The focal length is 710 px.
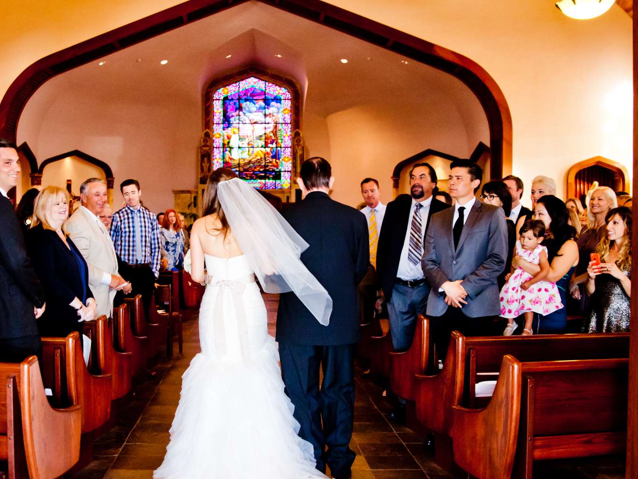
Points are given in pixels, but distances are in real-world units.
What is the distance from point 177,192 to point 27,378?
12.4 m

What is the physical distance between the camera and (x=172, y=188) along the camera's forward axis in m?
14.6

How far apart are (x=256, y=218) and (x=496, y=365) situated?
1.29 metres

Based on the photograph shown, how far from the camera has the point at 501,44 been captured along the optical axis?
30.5 feet

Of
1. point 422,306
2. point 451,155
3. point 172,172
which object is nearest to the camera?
point 422,306

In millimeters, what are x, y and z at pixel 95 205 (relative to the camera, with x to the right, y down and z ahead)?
(-1495, -231, 4641)

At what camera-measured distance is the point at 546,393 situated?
2.68 meters

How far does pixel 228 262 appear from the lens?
3174 millimetres

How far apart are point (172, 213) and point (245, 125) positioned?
6.12 metres

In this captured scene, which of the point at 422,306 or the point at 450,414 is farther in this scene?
the point at 422,306

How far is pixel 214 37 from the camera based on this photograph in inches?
495

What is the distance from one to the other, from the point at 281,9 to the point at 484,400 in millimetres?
9029

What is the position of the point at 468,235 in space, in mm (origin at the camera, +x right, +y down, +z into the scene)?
(799, -18, 3894)

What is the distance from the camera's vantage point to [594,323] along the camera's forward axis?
13.8ft

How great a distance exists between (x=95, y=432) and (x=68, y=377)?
1032mm

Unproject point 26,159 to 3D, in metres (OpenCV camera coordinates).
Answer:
(-4.60, -1.26, 10.84)

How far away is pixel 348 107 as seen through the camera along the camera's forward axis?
14.1 metres

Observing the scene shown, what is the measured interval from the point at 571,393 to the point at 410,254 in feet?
5.97

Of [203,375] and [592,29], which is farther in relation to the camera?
[592,29]

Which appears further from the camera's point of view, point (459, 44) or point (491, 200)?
point (459, 44)

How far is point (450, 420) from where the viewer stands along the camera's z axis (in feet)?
10.3

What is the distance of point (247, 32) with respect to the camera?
1317cm

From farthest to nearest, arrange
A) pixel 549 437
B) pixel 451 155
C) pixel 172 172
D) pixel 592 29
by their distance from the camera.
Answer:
pixel 172 172
pixel 451 155
pixel 592 29
pixel 549 437
